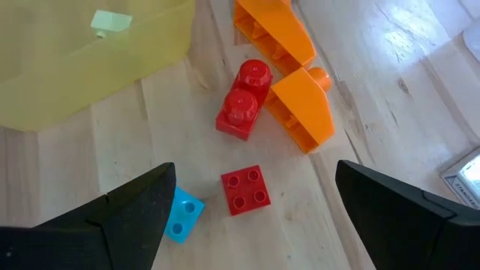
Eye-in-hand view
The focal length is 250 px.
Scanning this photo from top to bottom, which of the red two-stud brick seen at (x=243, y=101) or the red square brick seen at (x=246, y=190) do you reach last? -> The red square brick.
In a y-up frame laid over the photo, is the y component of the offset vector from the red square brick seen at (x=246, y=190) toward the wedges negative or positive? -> Positive.
